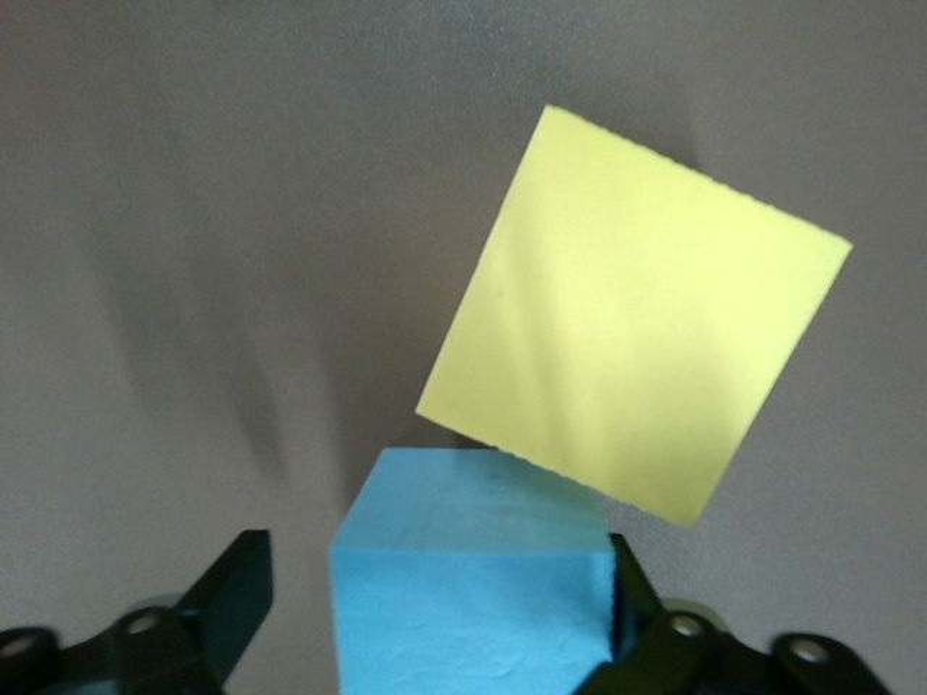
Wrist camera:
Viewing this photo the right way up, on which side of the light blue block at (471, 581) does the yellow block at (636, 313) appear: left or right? right
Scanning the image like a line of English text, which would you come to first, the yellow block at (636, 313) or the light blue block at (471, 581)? the light blue block
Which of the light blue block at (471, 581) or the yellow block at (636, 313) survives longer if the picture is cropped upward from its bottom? the yellow block
